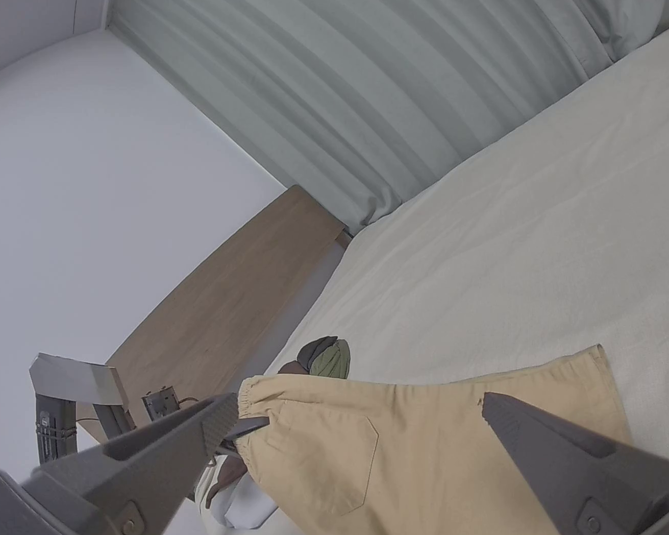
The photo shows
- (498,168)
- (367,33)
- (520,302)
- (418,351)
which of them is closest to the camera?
(520,302)

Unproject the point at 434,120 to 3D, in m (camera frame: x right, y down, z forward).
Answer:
(0.411, -0.621, 0.981)

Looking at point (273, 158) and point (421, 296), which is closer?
point (421, 296)

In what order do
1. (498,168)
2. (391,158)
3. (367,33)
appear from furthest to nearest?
(391,158)
(367,33)
(498,168)

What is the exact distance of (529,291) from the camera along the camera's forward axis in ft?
1.025

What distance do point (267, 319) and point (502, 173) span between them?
102.6 centimetres

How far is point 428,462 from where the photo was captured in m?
0.237

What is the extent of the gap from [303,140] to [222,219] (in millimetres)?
570

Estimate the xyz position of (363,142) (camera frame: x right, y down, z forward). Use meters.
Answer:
(0.132, -0.594, 1.186)

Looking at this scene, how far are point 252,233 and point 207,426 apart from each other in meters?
1.245

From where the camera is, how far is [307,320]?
3.431ft

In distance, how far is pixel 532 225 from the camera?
39.6cm

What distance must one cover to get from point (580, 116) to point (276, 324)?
4.280 ft

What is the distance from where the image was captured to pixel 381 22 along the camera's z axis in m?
0.773

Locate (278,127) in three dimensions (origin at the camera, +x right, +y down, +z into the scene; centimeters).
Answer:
(-30.5, -72.9, 129.0)

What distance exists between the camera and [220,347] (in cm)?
97.7

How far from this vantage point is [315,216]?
1.487 m

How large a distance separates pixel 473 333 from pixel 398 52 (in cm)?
104.9

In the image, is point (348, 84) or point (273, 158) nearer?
point (348, 84)

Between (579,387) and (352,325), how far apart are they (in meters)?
0.568

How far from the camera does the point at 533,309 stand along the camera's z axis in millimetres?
288

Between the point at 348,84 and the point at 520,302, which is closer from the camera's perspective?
the point at 520,302

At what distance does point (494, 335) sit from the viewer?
1.042 feet
